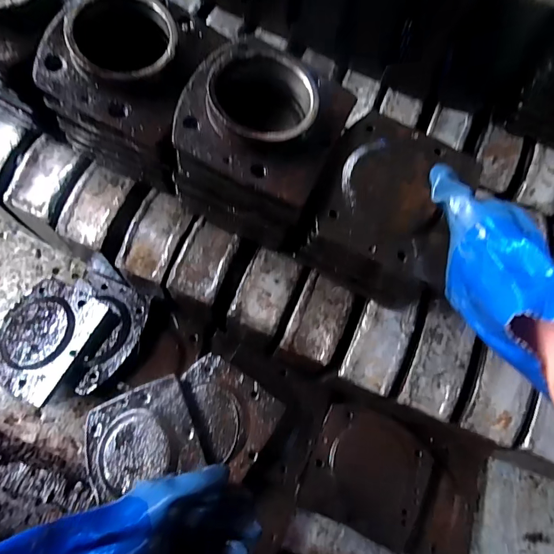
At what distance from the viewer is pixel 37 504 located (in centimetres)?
49.7

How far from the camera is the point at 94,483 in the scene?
0.493 m

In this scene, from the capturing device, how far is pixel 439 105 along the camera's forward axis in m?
0.580

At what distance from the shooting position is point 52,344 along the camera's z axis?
54.5 centimetres

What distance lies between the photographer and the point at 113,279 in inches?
24.08

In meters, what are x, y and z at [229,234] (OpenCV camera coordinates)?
(-0.057, -0.051, 0.474)

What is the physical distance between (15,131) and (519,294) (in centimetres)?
58.3

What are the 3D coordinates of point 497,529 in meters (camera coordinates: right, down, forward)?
(0.307, 0.352, 0.548)

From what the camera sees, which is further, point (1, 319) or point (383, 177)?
point (1, 319)

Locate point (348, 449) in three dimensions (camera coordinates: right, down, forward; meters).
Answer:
(0.097, 0.234, 0.535)

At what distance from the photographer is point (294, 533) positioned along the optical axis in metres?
0.517

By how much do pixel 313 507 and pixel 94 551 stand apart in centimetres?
30.1

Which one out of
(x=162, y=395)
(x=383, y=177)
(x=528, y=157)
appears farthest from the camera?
(x=528, y=157)

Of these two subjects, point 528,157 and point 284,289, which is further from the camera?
point 528,157

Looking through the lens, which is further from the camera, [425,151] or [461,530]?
[461,530]

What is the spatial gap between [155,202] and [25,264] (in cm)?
30.0

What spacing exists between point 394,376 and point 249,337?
0.711 ft

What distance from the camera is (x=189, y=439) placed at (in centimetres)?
49.1

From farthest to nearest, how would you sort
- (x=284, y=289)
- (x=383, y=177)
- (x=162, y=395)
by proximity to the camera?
(x=162, y=395)
(x=284, y=289)
(x=383, y=177)

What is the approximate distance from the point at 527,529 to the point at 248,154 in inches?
24.73

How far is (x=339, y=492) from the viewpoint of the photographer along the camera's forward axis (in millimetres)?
517

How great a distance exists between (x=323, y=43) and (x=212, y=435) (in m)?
0.576

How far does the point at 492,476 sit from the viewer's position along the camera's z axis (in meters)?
0.570
